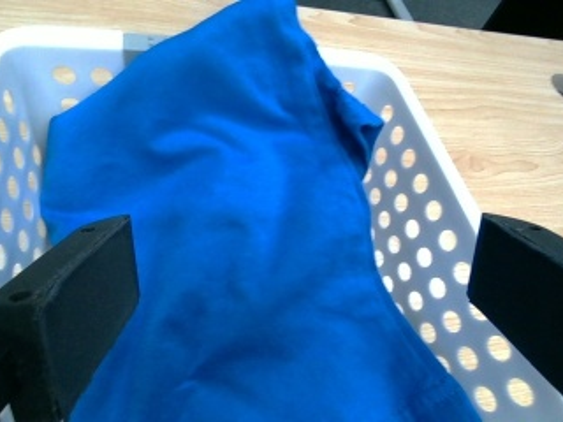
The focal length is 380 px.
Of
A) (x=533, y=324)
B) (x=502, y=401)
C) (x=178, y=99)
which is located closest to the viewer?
(x=533, y=324)

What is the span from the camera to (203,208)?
15.5 centimetres

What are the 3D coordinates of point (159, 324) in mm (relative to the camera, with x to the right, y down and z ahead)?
(-45, 42, 139)

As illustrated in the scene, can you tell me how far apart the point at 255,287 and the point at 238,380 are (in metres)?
0.036

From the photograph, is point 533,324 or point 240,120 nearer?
point 533,324

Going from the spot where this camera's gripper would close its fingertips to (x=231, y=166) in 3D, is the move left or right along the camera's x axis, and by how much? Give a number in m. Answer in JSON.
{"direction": "left", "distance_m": 0.026}

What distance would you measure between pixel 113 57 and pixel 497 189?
0.255 metres

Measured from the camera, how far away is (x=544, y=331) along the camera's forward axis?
75 millimetres

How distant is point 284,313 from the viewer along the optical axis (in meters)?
0.152

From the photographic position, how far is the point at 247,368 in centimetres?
14.7

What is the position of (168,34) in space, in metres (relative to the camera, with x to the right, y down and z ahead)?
(-0.084, -0.130, 0.276)

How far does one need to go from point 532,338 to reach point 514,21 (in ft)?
4.827

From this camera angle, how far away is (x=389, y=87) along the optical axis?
0.184m

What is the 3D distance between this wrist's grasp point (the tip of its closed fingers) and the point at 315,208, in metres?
0.046

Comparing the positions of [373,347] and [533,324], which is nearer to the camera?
[533,324]

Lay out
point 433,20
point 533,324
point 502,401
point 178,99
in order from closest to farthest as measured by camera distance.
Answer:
point 533,324, point 502,401, point 178,99, point 433,20

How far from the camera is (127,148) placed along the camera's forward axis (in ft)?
0.514

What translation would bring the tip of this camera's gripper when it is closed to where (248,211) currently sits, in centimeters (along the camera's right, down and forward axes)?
(-1.8, -0.7, 4.2)

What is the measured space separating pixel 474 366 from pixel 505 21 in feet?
4.691

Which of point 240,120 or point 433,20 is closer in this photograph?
point 240,120

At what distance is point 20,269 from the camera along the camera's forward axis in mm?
135

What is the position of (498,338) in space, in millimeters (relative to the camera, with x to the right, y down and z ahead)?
(74, 44, 133)

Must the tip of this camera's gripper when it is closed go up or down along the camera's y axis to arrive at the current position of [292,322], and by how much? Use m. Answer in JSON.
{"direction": "down", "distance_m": 0.037}

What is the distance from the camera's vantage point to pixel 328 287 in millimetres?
158

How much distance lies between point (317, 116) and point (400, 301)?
0.305 ft

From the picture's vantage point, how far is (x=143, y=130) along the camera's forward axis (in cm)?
15.5

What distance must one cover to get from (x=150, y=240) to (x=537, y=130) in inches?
12.92
